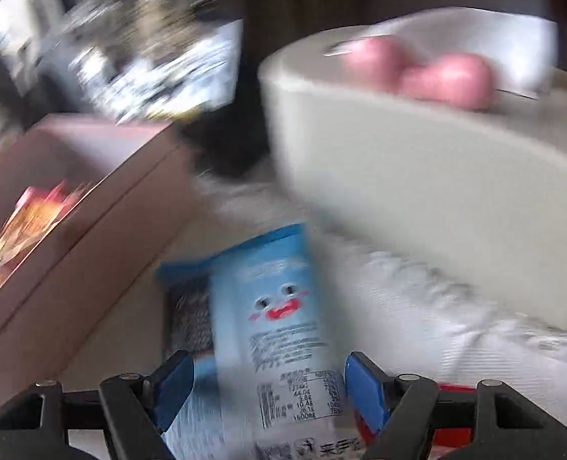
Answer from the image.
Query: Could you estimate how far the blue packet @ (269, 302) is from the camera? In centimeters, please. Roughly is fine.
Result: 18
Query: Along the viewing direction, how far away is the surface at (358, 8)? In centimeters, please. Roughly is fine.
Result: 54
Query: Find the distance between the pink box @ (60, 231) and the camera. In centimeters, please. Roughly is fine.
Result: 17
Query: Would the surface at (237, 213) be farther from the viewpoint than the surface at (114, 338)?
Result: yes
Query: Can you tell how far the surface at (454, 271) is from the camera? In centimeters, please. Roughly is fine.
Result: 18
